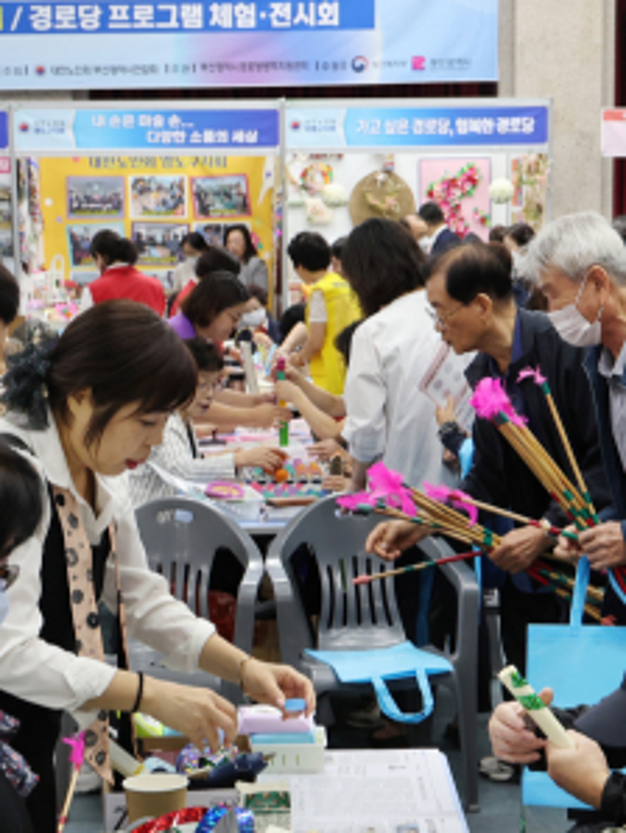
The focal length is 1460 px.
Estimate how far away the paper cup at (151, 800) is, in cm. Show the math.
Edges: (125, 797), (186, 797)
True size ≈ 9.4 cm
Size in pixels = 186 - 125 = 61 px
Distance from the camera = focal length × true size / size in pixels = 1460 × 9.4 / 61 = 225.0 cm
